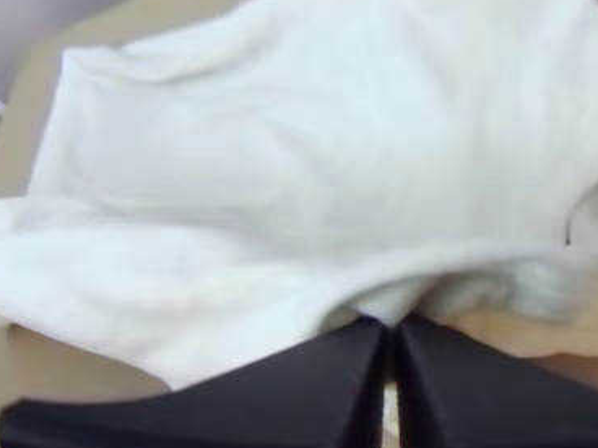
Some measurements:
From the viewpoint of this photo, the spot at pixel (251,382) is 6.6 cm away.
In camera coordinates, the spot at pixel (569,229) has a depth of 26.2 cm.
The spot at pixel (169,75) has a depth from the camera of 51.3 cm.
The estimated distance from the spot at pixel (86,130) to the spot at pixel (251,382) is 58.2 cm.
